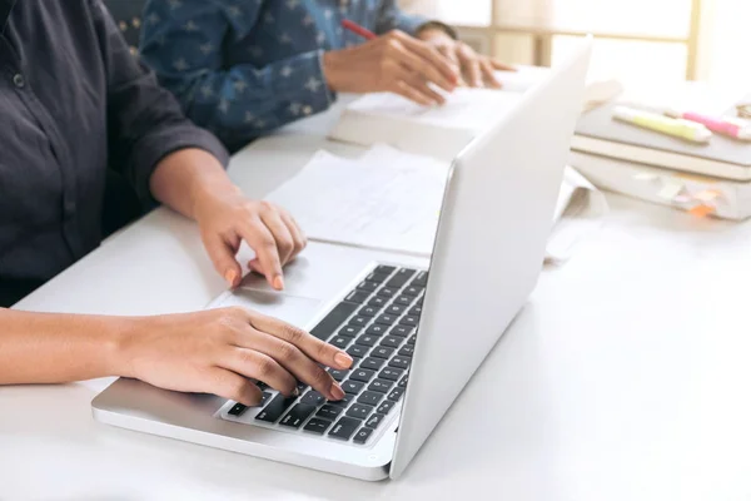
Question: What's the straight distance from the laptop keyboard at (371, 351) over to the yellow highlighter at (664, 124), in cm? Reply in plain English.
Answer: About 48 centimetres.

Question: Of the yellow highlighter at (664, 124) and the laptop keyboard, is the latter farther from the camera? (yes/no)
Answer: no

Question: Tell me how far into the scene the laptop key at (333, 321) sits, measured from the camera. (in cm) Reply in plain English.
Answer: That's 140 centimetres.

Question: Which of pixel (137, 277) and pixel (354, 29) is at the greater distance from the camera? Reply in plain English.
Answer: pixel (354, 29)

